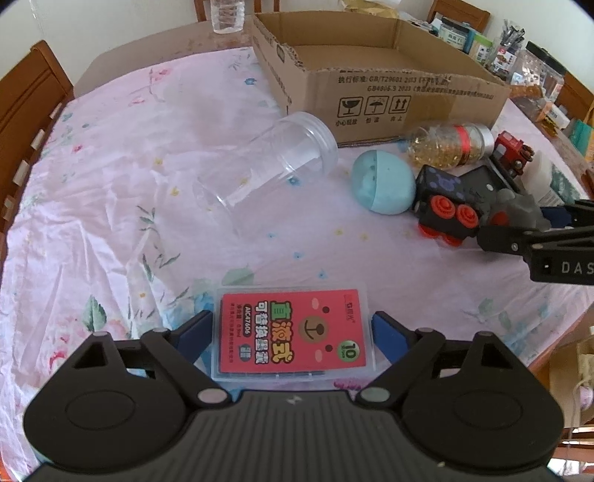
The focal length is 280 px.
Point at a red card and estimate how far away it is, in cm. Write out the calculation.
Location: (289, 332)
Edge pixels: (219, 334), (363, 329)
Size in the image = √((363 − 219)² + (334 − 329)²) = 144 px
True size ≈ 7.6 cm
Depth = focal length × true size ÷ size in the image = 280 × 7.6 ÷ 144 = 14.8 cm
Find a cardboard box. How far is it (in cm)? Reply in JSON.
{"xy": [376, 77], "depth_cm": 16.9}
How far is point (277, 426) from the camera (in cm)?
4.9
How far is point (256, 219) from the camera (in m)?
0.187
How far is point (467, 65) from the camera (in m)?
0.241
